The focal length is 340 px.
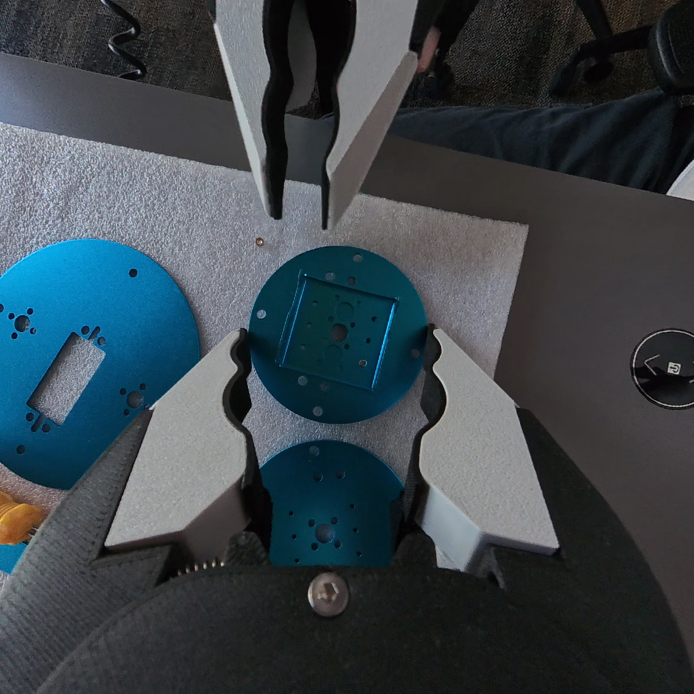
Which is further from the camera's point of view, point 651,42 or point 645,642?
point 651,42

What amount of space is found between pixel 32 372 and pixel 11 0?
61.48 inches

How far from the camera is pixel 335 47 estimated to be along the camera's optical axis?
10.93 inches

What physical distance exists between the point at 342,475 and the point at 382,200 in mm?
129

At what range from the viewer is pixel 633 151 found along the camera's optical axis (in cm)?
28.6

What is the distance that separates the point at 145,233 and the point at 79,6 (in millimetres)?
1405

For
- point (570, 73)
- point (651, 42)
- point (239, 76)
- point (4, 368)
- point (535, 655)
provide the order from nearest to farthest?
point (535, 655)
point (239, 76)
point (4, 368)
point (651, 42)
point (570, 73)

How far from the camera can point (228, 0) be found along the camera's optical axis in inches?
4.59

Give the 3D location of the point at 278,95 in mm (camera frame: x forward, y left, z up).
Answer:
(130, 26, 94)

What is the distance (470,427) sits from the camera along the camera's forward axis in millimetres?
84

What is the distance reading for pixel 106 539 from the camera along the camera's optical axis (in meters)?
0.059

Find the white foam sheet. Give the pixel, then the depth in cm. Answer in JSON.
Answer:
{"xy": [111, 192], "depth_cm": 17.1}

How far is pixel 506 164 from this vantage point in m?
0.164

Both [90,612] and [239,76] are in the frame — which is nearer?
[90,612]

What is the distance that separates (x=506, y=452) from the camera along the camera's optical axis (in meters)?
0.077

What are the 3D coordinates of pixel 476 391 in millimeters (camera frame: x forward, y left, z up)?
(96, -37, -13)

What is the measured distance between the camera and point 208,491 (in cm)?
6.7

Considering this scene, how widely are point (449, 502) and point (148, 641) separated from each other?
5.3 centimetres
